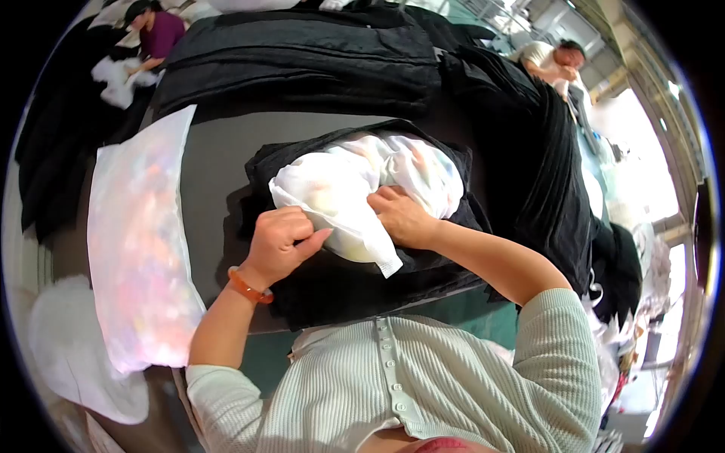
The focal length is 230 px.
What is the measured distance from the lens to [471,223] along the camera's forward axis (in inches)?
18.38

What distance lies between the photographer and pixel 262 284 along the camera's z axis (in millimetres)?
254

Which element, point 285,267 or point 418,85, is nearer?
point 285,267

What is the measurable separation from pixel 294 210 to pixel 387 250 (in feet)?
0.39

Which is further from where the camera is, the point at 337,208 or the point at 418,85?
the point at 418,85

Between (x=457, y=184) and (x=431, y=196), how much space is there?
7.9 cm

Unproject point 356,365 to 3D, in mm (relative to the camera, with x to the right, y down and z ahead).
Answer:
(-3, 164, 264)

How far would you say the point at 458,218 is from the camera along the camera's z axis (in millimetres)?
445

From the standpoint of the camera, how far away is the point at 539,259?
0.24 m

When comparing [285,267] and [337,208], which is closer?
[285,267]

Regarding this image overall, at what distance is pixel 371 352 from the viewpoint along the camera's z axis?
11.46 inches

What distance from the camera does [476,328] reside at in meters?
1.53

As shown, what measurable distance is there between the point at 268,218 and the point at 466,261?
0.27 m

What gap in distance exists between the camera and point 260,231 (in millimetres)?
227

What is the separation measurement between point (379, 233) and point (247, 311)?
196 millimetres

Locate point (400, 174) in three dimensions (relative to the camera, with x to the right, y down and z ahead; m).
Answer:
(0.069, -0.105, 0.380)

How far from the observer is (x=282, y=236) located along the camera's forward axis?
0.23 m

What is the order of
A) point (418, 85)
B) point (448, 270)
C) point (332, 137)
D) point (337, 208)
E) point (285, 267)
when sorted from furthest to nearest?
point (418, 85)
point (448, 270)
point (332, 137)
point (337, 208)
point (285, 267)

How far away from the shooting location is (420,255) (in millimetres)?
476

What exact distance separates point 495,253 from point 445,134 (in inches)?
24.47

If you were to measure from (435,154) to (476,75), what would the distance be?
17.07 inches

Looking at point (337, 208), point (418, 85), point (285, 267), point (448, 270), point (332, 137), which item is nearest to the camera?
point (285, 267)

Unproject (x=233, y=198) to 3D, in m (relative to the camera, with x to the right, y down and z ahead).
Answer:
(-0.285, -0.087, 0.466)
